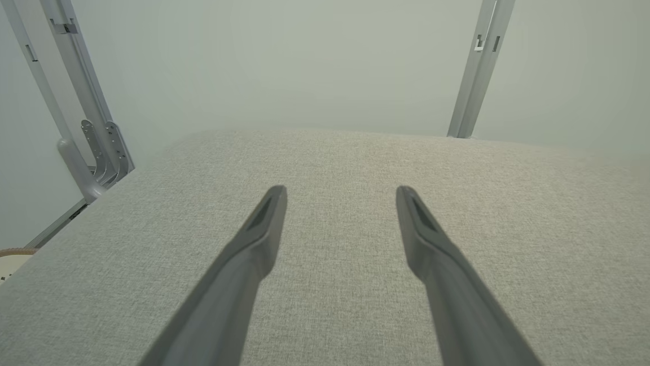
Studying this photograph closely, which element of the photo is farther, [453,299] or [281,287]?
[281,287]

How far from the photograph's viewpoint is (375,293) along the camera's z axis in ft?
0.68

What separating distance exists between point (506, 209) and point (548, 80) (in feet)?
2.03

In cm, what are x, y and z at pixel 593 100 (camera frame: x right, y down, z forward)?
(72.3, -22.3, 68.7)

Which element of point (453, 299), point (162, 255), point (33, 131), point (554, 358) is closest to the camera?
point (453, 299)

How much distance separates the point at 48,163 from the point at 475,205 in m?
0.90

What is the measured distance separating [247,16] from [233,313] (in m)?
0.72

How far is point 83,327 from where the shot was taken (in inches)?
7.50

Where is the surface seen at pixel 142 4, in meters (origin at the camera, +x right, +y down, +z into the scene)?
(-0.425, -0.417, 0.626)

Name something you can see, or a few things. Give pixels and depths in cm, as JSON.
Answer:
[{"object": "frame posts", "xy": [88, 92], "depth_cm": 74.9}]

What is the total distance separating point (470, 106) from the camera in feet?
2.38

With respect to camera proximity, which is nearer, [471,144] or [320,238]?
[320,238]

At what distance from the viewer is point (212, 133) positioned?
0.47 m

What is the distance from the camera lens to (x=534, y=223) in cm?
26.5

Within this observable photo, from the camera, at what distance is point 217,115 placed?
0.78 meters

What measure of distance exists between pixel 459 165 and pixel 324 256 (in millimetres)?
235

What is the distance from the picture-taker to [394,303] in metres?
0.20

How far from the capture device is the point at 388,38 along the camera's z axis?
2.110 ft
